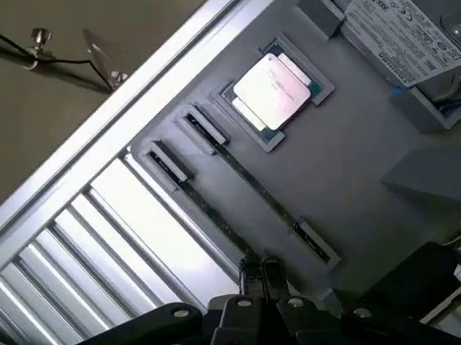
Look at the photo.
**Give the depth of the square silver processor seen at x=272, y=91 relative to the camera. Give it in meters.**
~0.260 meters

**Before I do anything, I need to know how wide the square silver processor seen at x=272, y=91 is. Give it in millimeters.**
~42 millimeters

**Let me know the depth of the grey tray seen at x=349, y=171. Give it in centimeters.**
~27.0 centimeters

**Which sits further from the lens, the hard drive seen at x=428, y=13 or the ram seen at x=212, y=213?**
the ram

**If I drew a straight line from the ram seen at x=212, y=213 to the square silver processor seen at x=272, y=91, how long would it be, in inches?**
~3.7 inches

